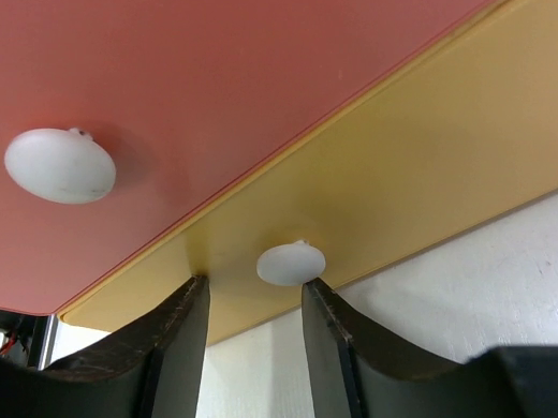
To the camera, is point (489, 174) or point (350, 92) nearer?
point (350, 92)

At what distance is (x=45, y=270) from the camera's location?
0.128m

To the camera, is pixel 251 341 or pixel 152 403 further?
pixel 251 341

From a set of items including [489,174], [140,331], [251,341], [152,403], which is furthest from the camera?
[251,341]

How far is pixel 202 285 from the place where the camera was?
0.129 m

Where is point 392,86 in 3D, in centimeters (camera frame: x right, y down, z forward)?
(2.2, -2.4, 8.5)

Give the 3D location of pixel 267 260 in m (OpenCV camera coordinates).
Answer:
(-0.004, 0.016, 0.128)

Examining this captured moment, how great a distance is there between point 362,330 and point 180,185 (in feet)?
0.176

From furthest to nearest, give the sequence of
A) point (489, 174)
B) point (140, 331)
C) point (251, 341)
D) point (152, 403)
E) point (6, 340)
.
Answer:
point (6, 340) > point (251, 341) > point (489, 174) > point (140, 331) > point (152, 403)

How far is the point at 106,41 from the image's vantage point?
6.8cm

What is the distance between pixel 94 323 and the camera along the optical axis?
0.163 m

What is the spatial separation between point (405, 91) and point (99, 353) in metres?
0.078

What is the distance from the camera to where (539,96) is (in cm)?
9.2

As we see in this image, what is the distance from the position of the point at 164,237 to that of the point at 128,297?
0.042 meters

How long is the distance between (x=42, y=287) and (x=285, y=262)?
8.3cm

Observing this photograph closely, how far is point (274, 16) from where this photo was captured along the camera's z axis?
0.069 m

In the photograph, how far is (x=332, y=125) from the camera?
9.2cm

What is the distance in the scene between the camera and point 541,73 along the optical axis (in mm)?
87

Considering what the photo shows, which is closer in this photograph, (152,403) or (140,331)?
(152,403)

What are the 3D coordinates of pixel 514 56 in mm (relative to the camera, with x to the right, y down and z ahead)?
(44, -29, 83)

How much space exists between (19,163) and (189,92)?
3.6 cm

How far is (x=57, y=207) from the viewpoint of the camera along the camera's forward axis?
4.08 inches
